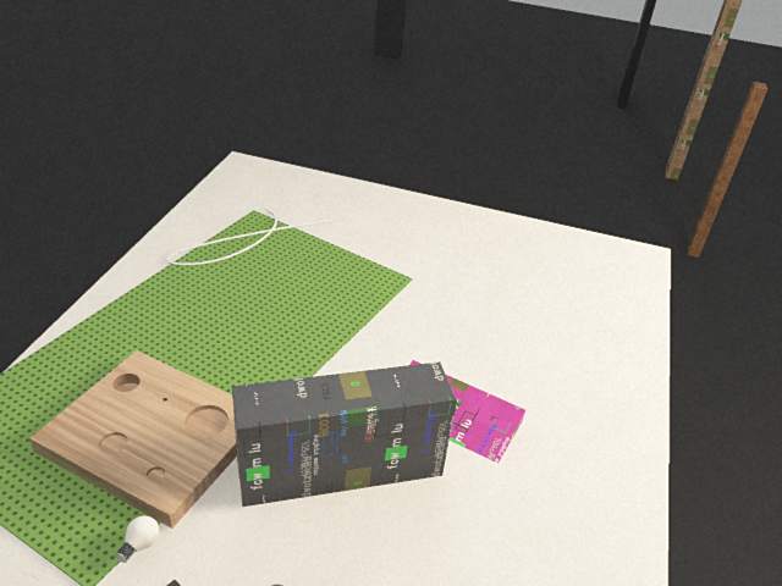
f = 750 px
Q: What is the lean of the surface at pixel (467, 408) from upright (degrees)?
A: 76
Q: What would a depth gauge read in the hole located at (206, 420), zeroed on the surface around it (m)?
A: 0.006
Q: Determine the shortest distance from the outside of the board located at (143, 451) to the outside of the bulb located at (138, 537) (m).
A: 0.008
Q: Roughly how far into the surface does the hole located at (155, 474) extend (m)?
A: 0.003
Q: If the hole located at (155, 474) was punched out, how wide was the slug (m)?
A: 0.016
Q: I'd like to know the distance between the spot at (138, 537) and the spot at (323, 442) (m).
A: 0.170
